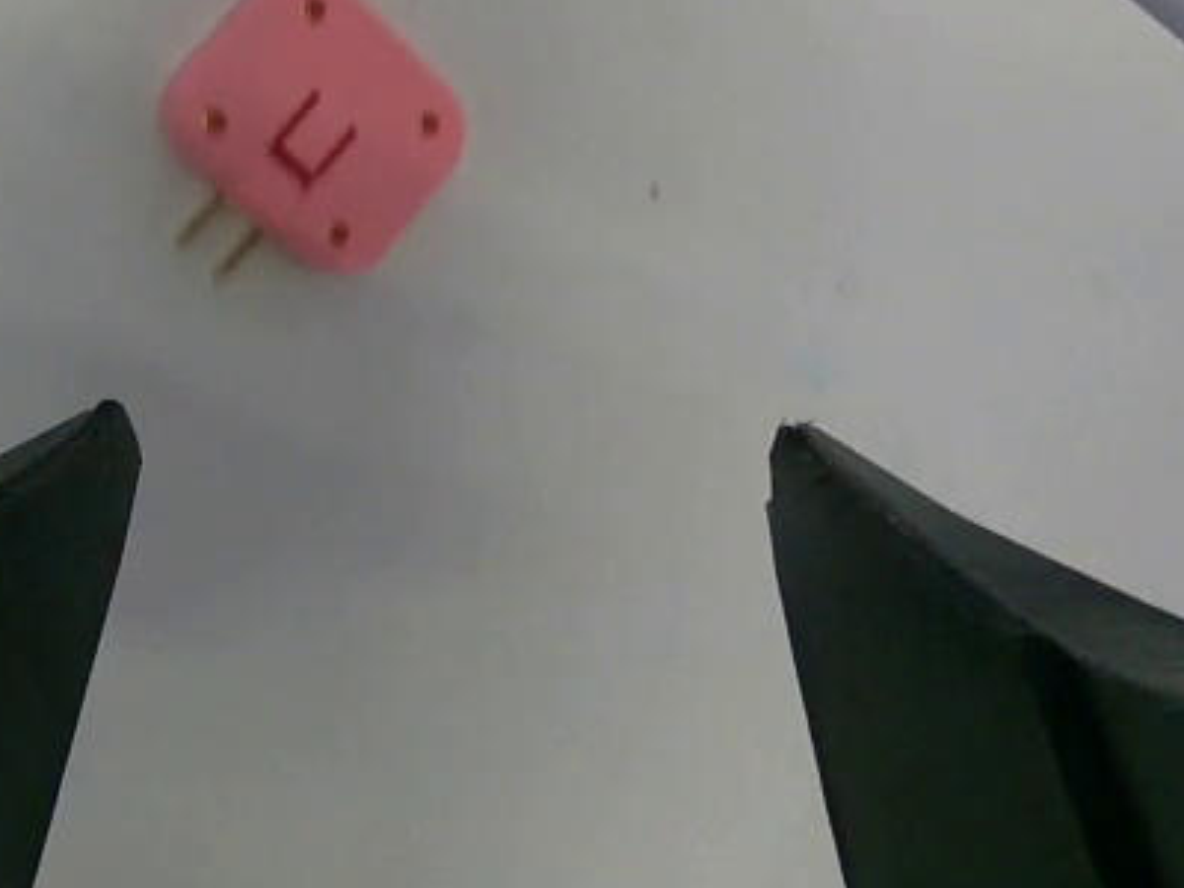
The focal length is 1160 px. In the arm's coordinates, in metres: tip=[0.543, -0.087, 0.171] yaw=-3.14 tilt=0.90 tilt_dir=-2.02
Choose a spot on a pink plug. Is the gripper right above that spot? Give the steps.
Pink plug: at (318, 122)
Spot straight below the gripper: (174, 319)
Error right in the picture: about 0.030 m
Error up in the picture: about 0.048 m
Picture right, in the arm's axes = (cos(yaw), sin(yaw)) = (cos(-3.14), sin(-3.14)) = (-1.000, -0.002)
Picture up, in the arm's axes = (-sin(yaw), cos(yaw)) = (0.002, -1.000)
Move = error right * picture right + error up * picture up = 0.030 * (-1.000, -0.002) + 0.048 * (0.002, -1.000) = (-0.030, -0.048) m
New position = tip + move = (0.543, -0.087) + (-0.030, -0.048) = (0.513, -0.135) m
Distance to move = sqrt((-0.030)^2 + (-0.048)^2) = 0.057 m
Lined up (within 0.02 m)? 0.057 >= 0.02, so no
